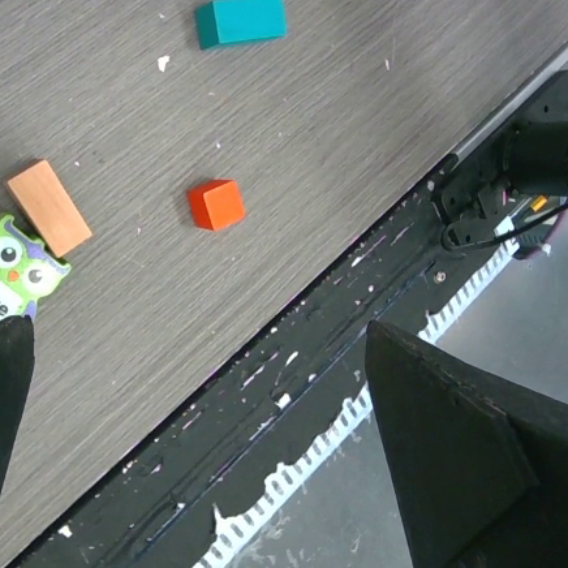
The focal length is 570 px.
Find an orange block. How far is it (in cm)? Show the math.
Pixel: (213, 197)
Opposite edges: (191, 213), (240, 197)
Apparent span = sqrt((240 - 191)**2 + (213 - 197)**2) = 52 px
Real span ~ 3.3 cm
Distance = focal length * real span / apparent span = 570 * 3.3 / 52 = 36.2 cm
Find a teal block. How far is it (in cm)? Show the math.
Pixel: (242, 20)
Opposite edges: (196, 26), (283, 14)
Apparent span = sqrt((283 - 196)**2 + (26 - 14)**2) = 88 px
Real span ~ 5.5 cm
Distance = focal length * real span / apparent span = 570 * 5.5 / 88 = 35.6 cm
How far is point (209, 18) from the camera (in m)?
0.339
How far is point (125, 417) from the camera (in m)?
0.373
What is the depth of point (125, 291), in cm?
36.0
